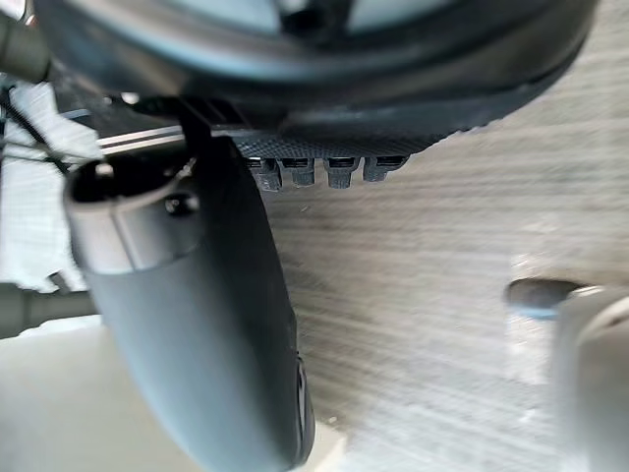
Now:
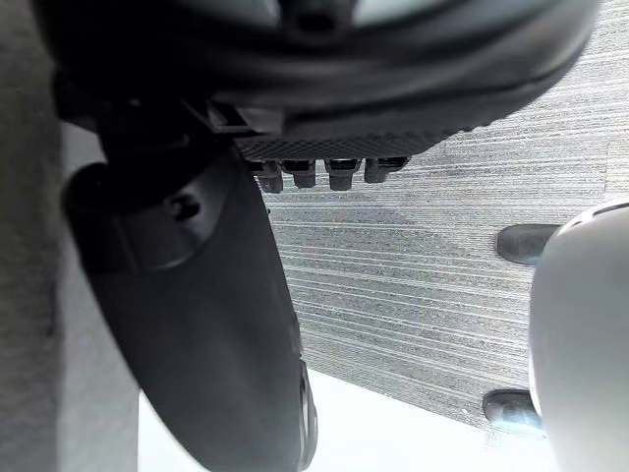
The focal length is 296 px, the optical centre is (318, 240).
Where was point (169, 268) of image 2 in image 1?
on the gripper
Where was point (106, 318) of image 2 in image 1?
on the gripper
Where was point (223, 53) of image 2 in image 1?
on the gripper
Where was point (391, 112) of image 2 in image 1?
on the gripper
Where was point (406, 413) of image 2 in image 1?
hidden
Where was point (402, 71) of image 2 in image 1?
on the gripper
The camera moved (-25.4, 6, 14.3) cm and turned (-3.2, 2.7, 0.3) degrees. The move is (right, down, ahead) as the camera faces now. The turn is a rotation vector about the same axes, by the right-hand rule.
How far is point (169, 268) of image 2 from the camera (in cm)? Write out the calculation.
Same point in image 1: it moves with the camera, so can't triangulate
Estimated depth ≈ 4.7 cm
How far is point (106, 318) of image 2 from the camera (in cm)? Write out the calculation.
Same point in image 1: it moves with the camera, so can't triangulate
Estimated depth ≈ 4.9 cm
